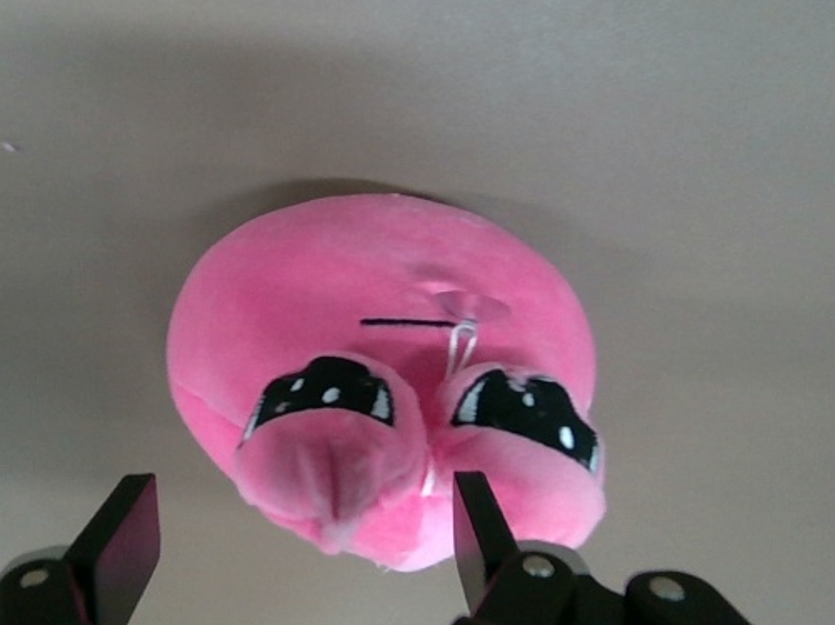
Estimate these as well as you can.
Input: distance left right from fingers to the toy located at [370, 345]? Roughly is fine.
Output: Close to 2 cm right.
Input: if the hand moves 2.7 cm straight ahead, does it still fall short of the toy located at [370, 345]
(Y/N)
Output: Y
